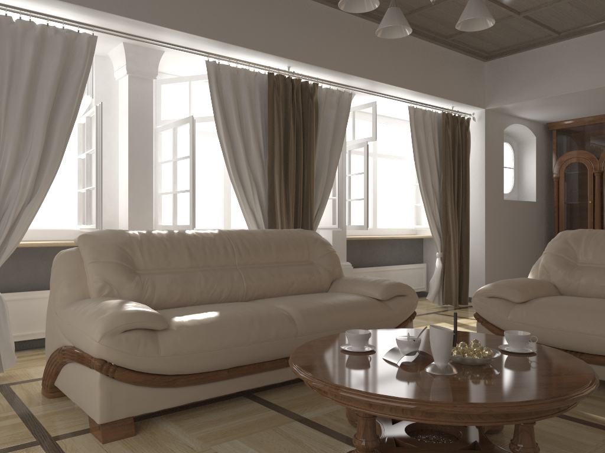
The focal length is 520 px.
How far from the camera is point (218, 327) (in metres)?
2.55

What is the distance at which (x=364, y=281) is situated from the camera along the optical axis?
11.6 ft

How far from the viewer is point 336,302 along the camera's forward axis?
10.2 ft

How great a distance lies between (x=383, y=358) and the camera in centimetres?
207

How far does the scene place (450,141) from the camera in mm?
5849

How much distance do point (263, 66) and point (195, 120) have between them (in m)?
0.72

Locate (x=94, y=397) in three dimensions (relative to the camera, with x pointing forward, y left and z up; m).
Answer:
(2.23, 0.89, -0.73)

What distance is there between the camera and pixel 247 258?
3.36 metres

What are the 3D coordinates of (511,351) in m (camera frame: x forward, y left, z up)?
(2.15, -0.86, -0.52)

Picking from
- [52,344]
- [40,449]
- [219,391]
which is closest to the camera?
[40,449]

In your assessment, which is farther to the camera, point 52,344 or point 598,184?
point 598,184

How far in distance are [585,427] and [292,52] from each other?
3.36 metres

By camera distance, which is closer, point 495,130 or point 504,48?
point 504,48

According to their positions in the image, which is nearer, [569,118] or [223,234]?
[223,234]

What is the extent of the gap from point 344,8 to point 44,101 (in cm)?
213

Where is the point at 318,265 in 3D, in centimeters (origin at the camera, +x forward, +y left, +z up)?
(369, -11, -27)

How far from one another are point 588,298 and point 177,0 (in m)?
3.35

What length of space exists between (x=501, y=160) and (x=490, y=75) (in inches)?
40.0

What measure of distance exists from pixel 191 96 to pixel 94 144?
0.91 metres

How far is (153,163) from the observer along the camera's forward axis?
464 centimetres

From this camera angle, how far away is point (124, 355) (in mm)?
2220

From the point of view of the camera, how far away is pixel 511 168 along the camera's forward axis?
7004 mm

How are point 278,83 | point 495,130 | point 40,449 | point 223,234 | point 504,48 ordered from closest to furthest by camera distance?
point 40,449 → point 223,234 → point 278,83 → point 504,48 → point 495,130
